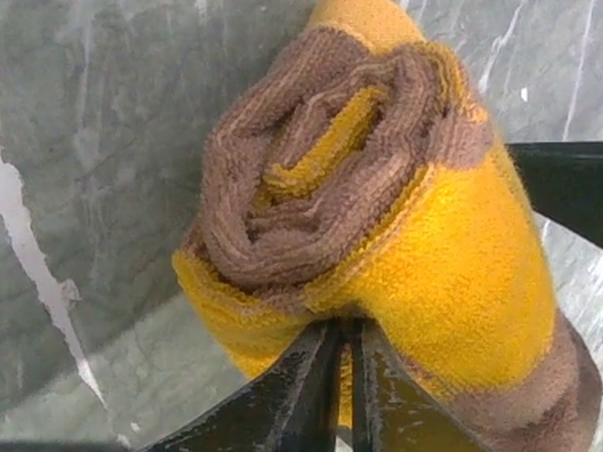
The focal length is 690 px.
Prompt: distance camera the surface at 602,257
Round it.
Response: It's 0.30 meters away.

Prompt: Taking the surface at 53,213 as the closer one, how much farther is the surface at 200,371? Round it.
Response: Looks like 0.03 meters.

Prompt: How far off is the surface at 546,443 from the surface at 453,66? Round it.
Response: My estimate is 0.10 meters.

